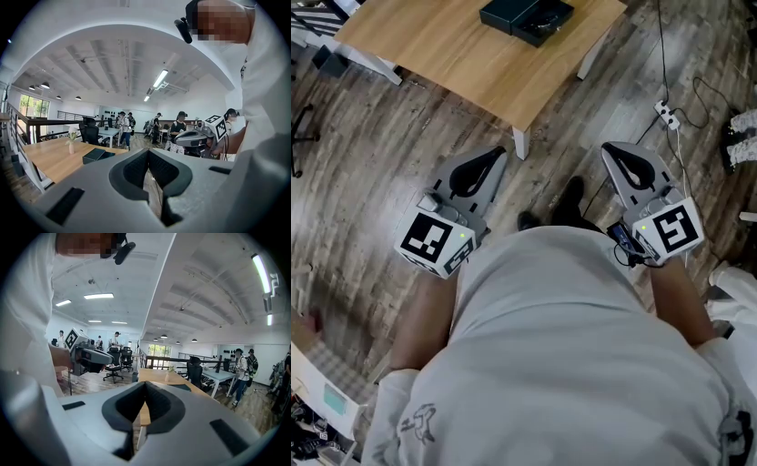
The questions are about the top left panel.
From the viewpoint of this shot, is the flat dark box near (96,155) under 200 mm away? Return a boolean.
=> False
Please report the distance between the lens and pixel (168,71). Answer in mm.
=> Roughly 1995 mm.
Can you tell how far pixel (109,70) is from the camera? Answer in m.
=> Roughly 3.034 m.
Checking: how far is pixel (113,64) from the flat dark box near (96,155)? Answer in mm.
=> Roughly 3596 mm.
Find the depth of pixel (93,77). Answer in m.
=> Roughly 3.649 m.
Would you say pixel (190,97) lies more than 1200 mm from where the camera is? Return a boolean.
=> True
